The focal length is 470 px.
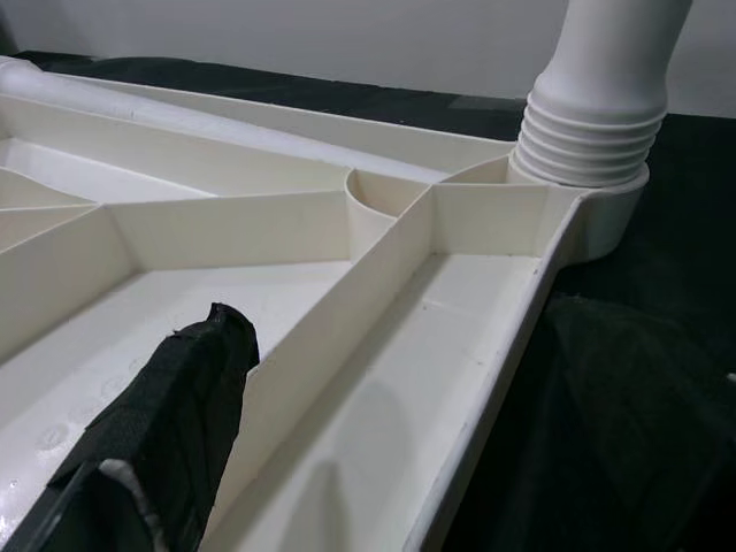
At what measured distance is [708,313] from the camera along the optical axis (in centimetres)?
19.4

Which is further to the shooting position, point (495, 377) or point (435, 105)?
point (435, 105)

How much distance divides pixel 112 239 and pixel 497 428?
0.19m

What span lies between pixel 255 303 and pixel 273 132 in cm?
12.0

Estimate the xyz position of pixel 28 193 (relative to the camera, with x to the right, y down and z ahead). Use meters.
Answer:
(-0.192, -0.045, 0.262)

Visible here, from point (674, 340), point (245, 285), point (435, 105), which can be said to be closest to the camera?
point (674, 340)

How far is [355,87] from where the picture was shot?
506mm

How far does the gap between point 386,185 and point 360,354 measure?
0.289 feet

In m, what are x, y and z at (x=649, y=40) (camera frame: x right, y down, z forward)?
(0.103, -0.087, 0.177)

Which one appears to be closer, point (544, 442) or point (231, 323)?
point (231, 323)

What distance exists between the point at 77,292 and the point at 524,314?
0.19 metres

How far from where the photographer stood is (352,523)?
12.9cm

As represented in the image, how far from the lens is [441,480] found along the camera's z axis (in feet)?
0.32

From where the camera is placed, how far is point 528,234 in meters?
0.21

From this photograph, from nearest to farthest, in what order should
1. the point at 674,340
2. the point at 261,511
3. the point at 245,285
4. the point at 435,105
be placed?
the point at 674,340, the point at 261,511, the point at 245,285, the point at 435,105

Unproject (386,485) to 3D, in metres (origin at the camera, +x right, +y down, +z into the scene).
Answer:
(0.004, 0.061, 0.137)

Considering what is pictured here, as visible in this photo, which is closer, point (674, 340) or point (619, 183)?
point (674, 340)

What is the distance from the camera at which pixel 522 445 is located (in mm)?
144

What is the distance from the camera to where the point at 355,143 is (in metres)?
0.28

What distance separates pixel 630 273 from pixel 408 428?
13.3cm

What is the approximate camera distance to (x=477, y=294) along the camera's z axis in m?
0.20

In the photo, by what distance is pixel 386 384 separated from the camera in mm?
167
